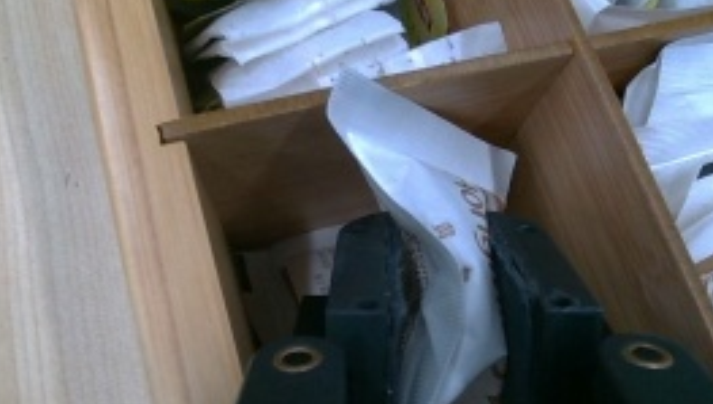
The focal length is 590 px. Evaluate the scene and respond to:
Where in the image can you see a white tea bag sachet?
(432, 185)

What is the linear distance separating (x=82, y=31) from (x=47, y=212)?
81 mm

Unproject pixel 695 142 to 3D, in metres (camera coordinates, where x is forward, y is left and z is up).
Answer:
(0.110, -0.065, 0.011)

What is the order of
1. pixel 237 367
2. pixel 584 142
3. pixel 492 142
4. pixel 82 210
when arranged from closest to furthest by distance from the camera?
pixel 237 367, pixel 584 142, pixel 492 142, pixel 82 210

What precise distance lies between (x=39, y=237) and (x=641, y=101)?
14.9 cm

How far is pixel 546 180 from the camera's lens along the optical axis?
0.116 meters

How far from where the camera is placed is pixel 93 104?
93 millimetres

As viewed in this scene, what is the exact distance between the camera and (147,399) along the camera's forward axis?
0.481 feet

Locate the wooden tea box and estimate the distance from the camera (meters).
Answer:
(153,185), 0.088 meters

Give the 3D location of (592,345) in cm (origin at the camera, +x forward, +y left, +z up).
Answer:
(7.2, -3.0, -1.8)

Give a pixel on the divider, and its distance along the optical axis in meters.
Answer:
(296, 104), 0.086 meters

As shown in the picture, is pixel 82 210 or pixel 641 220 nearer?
pixel 641 220

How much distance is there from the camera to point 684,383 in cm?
6.1

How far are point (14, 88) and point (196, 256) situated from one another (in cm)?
12.2

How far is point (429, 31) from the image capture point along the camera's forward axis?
0.475ft

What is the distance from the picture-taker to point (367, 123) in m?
0.078

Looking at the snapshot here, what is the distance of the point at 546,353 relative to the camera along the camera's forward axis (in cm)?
7.3

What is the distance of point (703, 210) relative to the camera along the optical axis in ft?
0.355

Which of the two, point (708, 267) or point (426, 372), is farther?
point (708, 267)

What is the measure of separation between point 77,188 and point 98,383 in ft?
0.173
